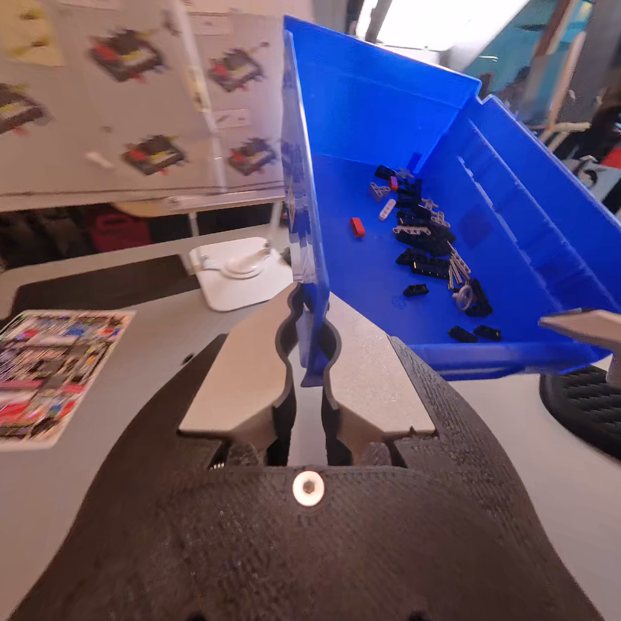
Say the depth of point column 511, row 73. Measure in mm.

3789 millimetres

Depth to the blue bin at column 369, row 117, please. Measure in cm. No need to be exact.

29 centimetres

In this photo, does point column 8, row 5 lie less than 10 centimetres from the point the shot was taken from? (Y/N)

N

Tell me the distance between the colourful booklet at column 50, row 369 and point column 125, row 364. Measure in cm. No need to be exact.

9 centimetres

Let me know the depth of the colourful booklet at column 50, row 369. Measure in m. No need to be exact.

0.33 metres

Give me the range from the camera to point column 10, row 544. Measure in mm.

210 millimetres

